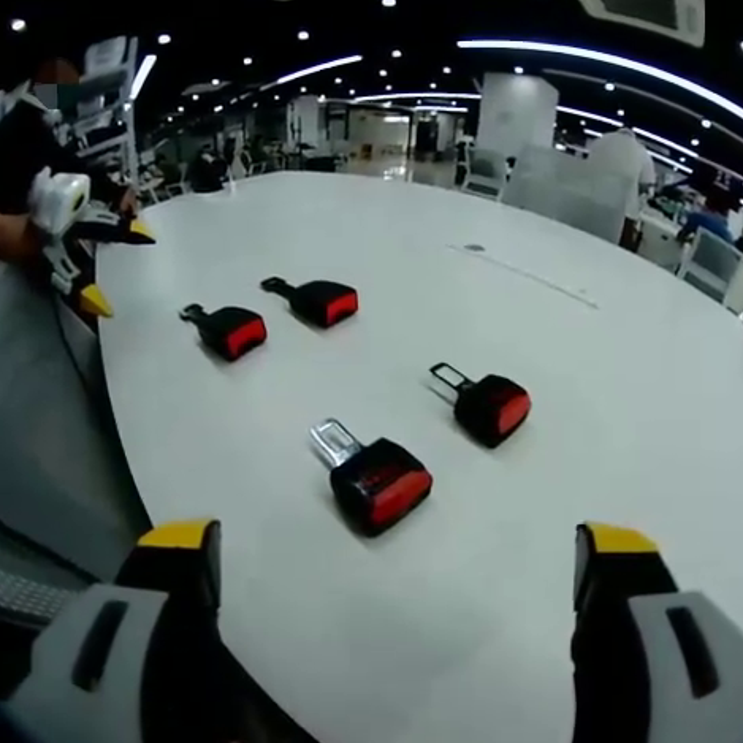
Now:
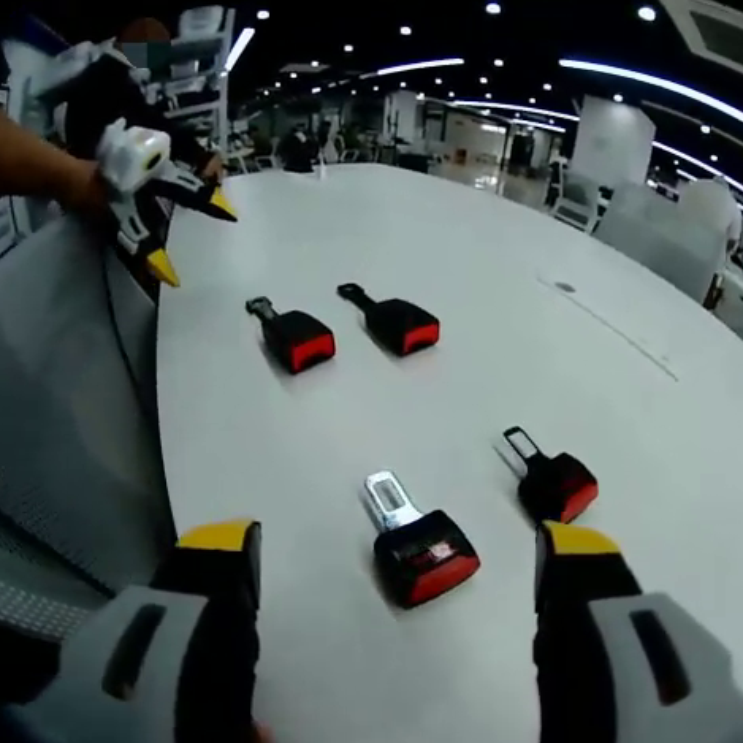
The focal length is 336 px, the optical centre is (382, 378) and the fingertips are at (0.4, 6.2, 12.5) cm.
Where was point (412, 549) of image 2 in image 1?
[365, 476]
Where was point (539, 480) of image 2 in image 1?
[470, 400]
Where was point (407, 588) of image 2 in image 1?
[367, 510]
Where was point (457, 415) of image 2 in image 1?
[384, 364]
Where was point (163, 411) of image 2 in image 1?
[119, 421]
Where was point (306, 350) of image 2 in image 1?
[240, 337]
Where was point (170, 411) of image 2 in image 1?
[126, 422]
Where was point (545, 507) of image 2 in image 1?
[483, 424]
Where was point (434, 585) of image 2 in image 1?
[392, 502]
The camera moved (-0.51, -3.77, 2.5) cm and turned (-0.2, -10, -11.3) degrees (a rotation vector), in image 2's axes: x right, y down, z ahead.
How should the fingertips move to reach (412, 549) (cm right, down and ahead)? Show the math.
In image 1: (365, 476)
Lens distortion: too large to triangulate
Depth by eye ≈ 16.5 cm
Right of the camera ≈ 1.6 cm
Down from the camera ≈ 9.3 cm
From the fingertips = (right, down, depth) − fingertips = (1.6, 9.3, 16.5) − (0.4, 6.2, 12.5) = (1.2, 3.1, 4.0) cm
Between the fingers? no
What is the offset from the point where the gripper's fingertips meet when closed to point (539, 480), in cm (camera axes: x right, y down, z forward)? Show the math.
In image 1: (470, 400)
Lens distortion: too large to triangulate
Depth by eye ≈ 20.4 cm
Right of the camera ≈ 10.8 cm
Down from the camera ≈ 7.0 cm
From the fingertips = (right, down, depth) − fingertips = (10.8, 7.0, 20.4) − (0.4, 6.2, 12.5) = (10.4, 0.8, 7.9) cm
Between the fingers? no
